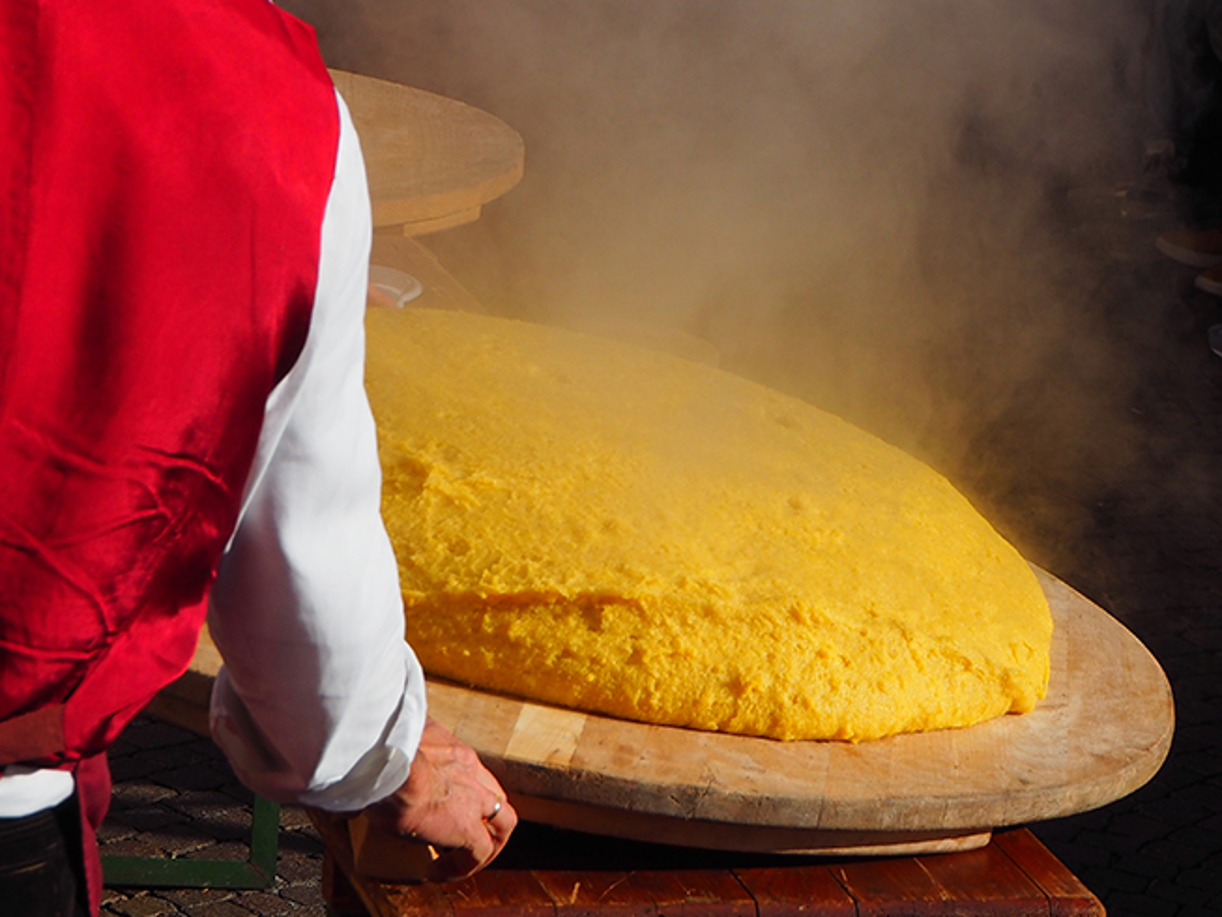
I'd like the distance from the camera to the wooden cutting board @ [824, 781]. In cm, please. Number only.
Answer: 167
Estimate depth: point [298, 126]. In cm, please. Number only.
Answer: 121
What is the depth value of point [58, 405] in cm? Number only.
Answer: 119
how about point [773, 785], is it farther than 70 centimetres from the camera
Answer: yes
